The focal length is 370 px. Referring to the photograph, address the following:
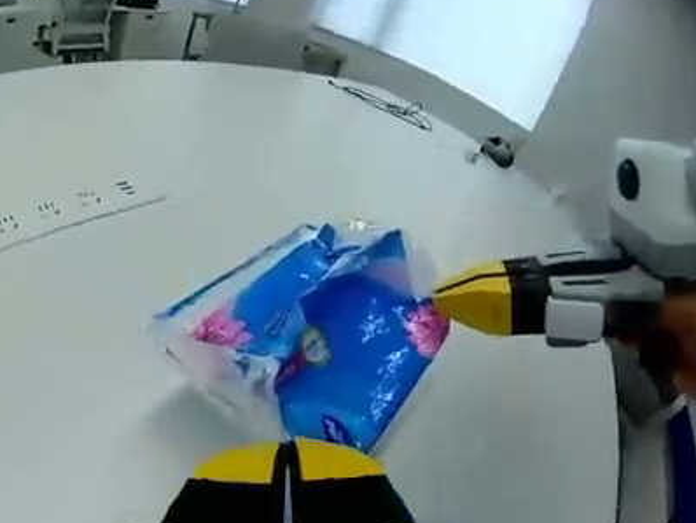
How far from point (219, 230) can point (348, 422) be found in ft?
0.758

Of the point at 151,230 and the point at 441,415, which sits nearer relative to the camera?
the point at 441,415

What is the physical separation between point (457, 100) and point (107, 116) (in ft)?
6.809

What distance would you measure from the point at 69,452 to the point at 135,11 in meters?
3.248

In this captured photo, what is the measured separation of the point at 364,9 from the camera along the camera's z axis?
2104mm

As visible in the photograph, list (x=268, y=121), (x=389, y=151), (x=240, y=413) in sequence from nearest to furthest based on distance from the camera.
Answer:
(x=240, y=413) → (x=268, y=121) → (x=389, y=151)

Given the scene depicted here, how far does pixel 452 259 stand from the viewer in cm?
46.8

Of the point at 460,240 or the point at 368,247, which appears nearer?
the point at 368,247

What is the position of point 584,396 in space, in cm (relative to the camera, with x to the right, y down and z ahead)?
(30.2, 15.8, 36.7)

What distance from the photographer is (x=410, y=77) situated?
213.5cm

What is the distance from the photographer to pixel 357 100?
1.118m

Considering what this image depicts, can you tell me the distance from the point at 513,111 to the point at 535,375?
202.0 centimetres

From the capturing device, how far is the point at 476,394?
0.956ft

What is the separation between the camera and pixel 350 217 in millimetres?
437

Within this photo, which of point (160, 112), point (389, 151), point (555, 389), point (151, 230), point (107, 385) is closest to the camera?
point (107, 385)

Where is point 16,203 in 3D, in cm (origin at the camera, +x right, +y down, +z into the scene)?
(-28.8, -5.7, 22.5)

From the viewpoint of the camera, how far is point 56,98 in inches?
15.96

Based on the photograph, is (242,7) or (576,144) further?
(242,7)

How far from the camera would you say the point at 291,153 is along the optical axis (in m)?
0.530

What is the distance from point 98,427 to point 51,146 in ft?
1.145

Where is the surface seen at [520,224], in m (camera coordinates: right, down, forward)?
(0.402, -0.087, 0.786)

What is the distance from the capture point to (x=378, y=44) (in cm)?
215.8

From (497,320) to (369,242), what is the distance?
82 mm
